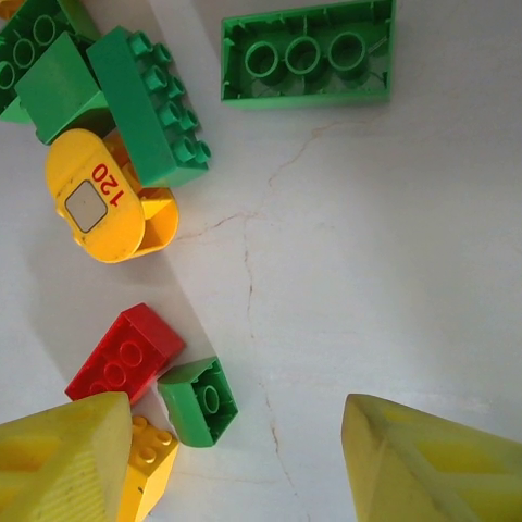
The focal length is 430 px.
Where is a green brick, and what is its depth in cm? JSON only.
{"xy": [319, 54], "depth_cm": 15.3}
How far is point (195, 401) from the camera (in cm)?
18.8
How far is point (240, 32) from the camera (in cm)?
16.8
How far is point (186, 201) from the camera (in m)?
0.208
